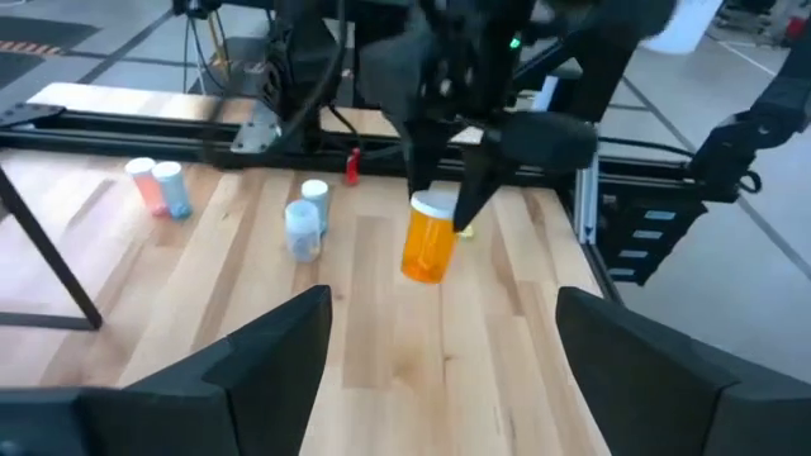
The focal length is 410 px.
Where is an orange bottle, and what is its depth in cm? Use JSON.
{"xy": [428, 241], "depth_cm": 31.2}
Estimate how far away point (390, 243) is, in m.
0.465
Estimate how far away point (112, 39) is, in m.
2.622
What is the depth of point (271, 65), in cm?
47.0
